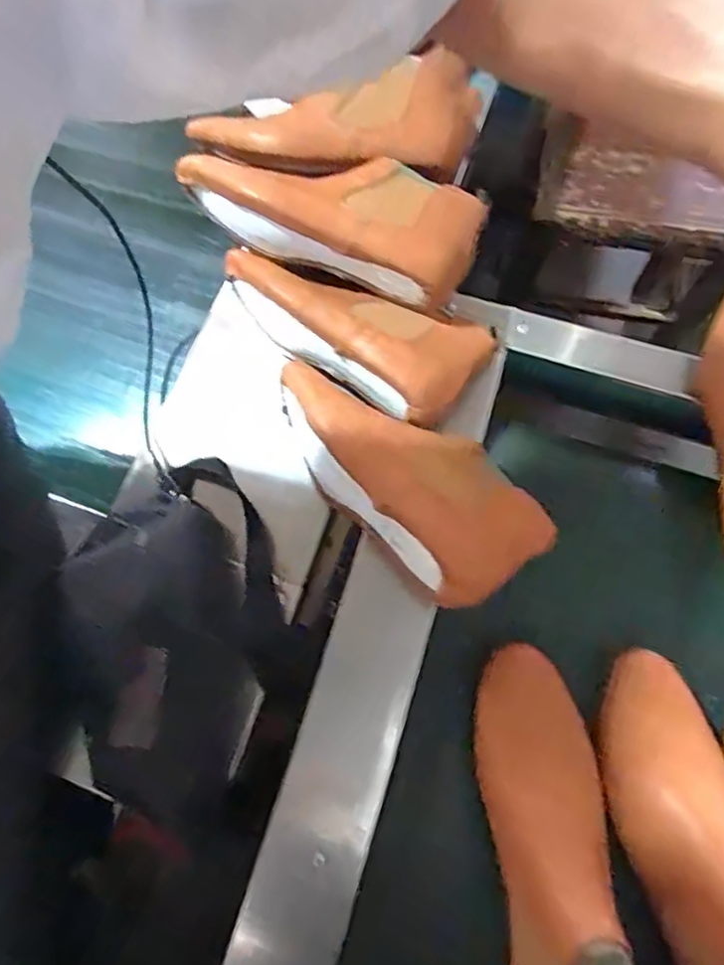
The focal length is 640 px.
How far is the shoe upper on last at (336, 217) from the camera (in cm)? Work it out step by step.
Edge pixels: (184, 156), (466, 276)
True span ~ 28.7 cm
Span in pixels = sqrt((466 - 184)**2 + (276 - 156)**2) = 306 px
Distance from the camera = focal length * true span / span in pixels = 640 * 28.7 / 306 = 60.0 cm
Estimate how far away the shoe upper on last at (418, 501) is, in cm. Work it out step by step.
Edge pixels: (291, 362), (513, 577)
True span ~ 27.7 cm
Span in pixels = sqrt((513 - 291)**2 + (577 - 362)**2) = 309 px
Distance from the camera = focal length * true span / span in pixels = 640 * 27.7 / 309 = 57.4 cm
